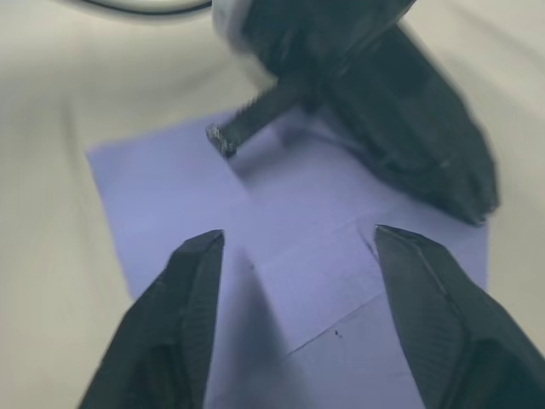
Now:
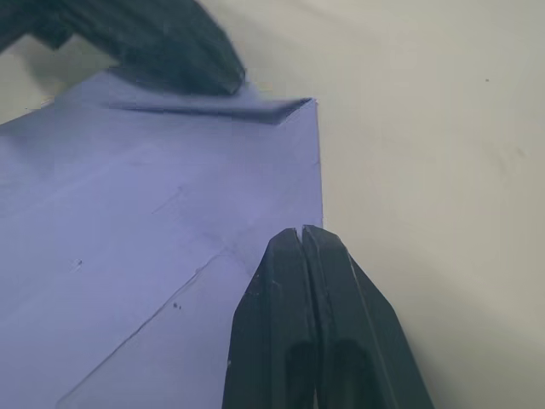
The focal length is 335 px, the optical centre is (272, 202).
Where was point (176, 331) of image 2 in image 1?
[339, 363]
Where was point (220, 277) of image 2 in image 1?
[382, 326]
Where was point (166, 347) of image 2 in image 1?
[329, 374]
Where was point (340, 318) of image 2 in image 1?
on the gripper
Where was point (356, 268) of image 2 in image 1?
on the gripper
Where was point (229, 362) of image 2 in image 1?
on the gripper
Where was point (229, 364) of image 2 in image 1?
on the gripper
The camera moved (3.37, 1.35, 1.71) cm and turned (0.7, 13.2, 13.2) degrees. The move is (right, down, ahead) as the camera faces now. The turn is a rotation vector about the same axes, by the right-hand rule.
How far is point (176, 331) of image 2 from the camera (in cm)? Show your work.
Same point in image 1: (339, 363)
Lens distortion: small
With the camera's turn undone = (339, 363) rotated by (-0.7, -13.2, -13.2) degrees = (296, 353)
Shift in x = 296 - 176 = 120 px
Pixels from centre = 296 - 272 = 24 px
Depth = (focal length × move right - pixels from centre × move ahead) / shift = (335 × 3.37 - 24 × 1.71) / 120 = (1128.95 - 41.04) / 120 = 1087.91 / 120 = 9.1 cm
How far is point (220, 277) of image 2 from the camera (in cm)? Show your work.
Same point in image 1: (382, 326)
Lens distortion: small
With the camera's turn undone = (382, 326) rotated by (-0.7, -13.2, -13.2) degrees = (326, 305)
Shift in x = 326 - 220 = 106 px
Pixels from centre = 326 - 272 = 54 px
Depth = (focal length × move right - pixels from centre × move ahead) / shift = (335 × 3.37 - 54 × 1.71) / 106 = (1128.95 - 92.34) / 106 = 1036.61 / 106 = 9.8 cm
